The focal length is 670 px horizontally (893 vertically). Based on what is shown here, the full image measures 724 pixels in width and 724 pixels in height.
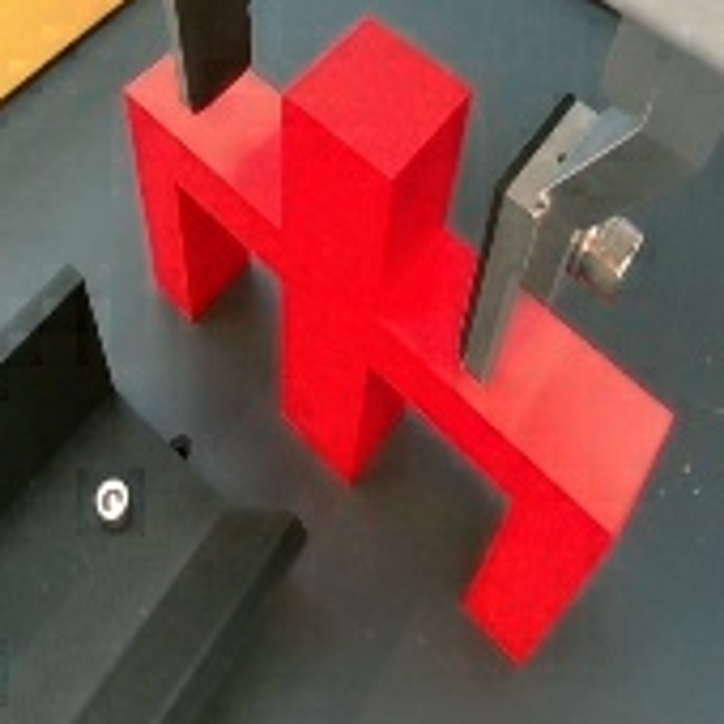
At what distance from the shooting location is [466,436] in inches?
6.24

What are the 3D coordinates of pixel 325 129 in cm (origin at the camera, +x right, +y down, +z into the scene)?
(-0.8, -3.6, 13.7)

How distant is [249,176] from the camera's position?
6.88 inches

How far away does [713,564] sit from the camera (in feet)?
0.704

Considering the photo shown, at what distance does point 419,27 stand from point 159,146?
0.177 meters

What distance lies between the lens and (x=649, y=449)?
0.492ft

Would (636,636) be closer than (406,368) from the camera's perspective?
No

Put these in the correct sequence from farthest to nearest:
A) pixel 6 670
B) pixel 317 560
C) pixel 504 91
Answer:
pixel 504 91, pixel 317 560, pixel 6 670

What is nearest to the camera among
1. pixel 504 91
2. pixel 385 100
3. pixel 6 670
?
pixel 385 100

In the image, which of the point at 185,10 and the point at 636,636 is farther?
the point at 636,636

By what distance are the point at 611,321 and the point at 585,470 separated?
0.391 ft

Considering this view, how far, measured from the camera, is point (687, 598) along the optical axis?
0.686ft

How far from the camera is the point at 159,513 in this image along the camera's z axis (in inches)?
7.64

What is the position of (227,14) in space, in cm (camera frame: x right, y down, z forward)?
(-3.3, -6.5, 16.0)

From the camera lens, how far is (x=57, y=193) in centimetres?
25.3

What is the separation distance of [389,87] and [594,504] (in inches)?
3.11

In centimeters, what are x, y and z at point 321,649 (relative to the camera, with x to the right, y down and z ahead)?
(-1.2, 6.1, 19.0)

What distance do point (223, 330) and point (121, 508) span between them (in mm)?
65

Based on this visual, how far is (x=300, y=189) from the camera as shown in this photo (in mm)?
153

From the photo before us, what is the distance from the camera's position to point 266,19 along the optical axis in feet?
1.032

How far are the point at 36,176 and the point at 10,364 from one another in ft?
0.374

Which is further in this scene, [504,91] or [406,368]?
[504,91]

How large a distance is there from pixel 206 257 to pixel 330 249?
0.079 meters
